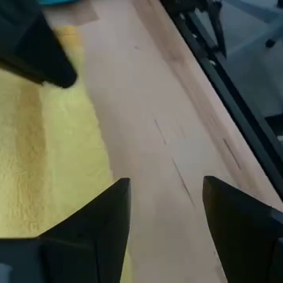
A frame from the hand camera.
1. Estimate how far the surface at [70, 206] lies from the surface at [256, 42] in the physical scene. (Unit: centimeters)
Around 113 centimeters.
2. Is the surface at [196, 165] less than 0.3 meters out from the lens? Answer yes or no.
Yes.
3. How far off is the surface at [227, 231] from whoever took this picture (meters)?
Around 0.08 meters.
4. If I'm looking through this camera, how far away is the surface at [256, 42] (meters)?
Around 1.05 meters.
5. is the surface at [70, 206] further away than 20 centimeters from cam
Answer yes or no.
No.
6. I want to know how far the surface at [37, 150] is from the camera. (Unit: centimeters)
Around 16 centimeters.
